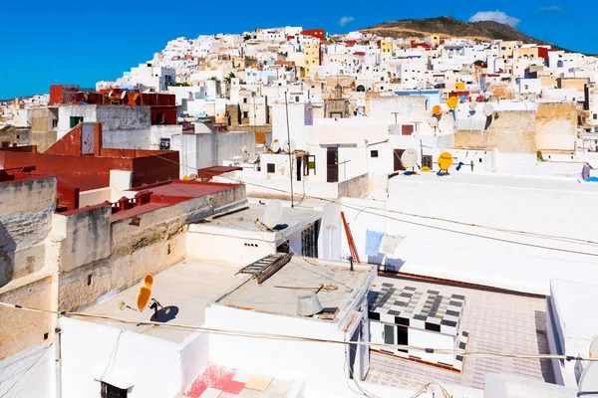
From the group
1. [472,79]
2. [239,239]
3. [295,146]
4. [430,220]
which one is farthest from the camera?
[472,79]

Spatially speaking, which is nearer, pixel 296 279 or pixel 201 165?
pixel 296 279

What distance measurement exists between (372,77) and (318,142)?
5919 centimetres

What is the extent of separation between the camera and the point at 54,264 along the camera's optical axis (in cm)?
837

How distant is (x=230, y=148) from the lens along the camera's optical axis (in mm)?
25406

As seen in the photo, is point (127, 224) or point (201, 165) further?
point (201, 165)

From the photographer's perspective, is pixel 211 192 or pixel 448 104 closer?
pixel 211 192

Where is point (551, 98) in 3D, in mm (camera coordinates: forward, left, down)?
(39719, -20784, -8322)

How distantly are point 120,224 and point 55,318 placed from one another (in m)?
2.08

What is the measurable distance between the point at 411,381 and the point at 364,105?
46.9 m

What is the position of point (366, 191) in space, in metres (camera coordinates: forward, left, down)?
(18.22, -2.54, -0.28)

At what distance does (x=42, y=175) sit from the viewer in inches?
346

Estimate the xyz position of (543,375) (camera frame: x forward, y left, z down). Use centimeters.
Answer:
(843, -427, 309)

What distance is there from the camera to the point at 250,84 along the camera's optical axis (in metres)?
68.4

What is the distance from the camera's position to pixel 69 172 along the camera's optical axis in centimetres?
1512

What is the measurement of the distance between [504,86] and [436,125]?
3016 cm

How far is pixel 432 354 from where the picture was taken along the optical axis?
29.0ft

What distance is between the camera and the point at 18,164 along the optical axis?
15734 millimetres

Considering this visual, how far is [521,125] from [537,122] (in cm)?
351

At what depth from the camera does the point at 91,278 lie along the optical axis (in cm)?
898

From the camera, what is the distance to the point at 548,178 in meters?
14.6

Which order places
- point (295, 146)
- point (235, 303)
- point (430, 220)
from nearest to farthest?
point (235, 303) → point (430, 220) → point (295, 146)

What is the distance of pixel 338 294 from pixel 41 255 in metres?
5.20
